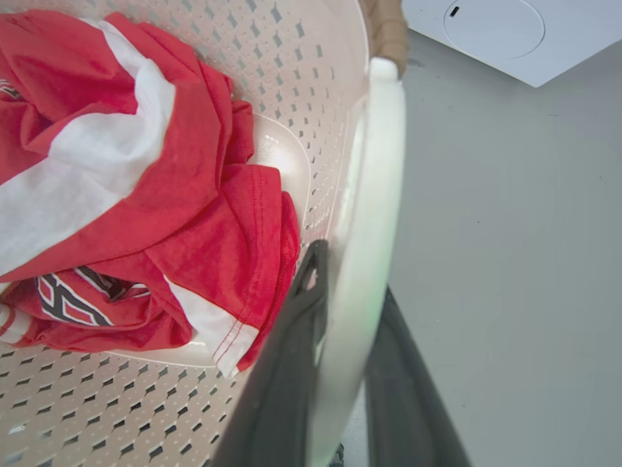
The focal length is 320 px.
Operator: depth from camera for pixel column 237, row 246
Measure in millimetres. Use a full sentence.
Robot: The z-distance from the camera to pixel column 237, row 246 is 211 mm.
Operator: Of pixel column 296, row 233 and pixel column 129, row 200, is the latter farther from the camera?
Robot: Nope.
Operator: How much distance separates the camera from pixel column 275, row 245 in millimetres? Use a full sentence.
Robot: The range from the camera to pixel column 275, row 245 is 222 mm.
